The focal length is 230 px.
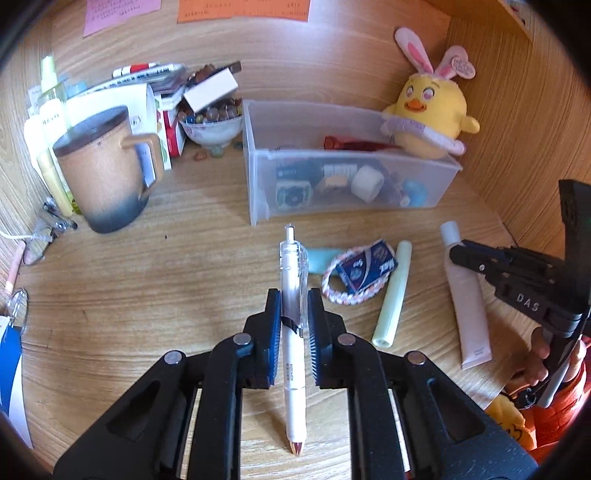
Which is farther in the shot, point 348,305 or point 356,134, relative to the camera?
point 356,134

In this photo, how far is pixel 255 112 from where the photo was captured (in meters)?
0.273

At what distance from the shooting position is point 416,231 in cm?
24.0

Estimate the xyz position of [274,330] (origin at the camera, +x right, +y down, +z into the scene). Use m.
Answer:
(-0.008, 0.035, 0.081)

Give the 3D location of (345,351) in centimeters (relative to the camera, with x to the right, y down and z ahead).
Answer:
(1.7, 3.8, 6.8)

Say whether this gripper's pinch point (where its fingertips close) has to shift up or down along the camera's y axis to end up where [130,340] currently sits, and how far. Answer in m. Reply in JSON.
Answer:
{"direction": "down", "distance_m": 0.043}

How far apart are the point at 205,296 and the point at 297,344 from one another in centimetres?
9.3

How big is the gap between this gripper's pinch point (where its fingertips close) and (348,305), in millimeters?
62

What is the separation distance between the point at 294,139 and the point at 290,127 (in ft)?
0.066

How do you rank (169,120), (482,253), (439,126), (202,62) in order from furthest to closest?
(439,126) → (202,62) → (169,120) → (482,253)

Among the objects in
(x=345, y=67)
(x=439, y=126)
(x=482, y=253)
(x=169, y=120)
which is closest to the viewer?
(x=482, y=253)

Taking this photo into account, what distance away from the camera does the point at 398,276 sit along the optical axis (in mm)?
177

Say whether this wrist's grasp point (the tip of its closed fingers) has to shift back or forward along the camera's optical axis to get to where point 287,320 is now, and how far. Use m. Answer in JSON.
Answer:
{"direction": "back", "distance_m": 0.024}

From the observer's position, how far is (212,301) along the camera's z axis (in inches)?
6.36

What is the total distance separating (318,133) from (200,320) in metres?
0.297

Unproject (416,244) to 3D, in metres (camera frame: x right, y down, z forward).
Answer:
(0.134, 0.006, 0.225)

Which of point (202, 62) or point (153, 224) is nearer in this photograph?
point (153, 224)

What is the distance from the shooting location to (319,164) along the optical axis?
0.184m

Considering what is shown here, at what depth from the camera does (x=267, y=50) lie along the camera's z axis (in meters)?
0.276

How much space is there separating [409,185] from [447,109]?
0.208 m

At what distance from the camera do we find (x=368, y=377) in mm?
54

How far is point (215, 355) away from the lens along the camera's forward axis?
64mm

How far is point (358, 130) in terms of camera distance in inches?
12.82

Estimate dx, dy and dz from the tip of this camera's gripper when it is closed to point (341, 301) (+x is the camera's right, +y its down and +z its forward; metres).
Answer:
(0.036, 0.014, 0.038)

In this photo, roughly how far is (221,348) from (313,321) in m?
0.038

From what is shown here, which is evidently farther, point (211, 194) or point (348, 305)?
point (211, 194)

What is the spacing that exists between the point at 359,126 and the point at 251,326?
341mm
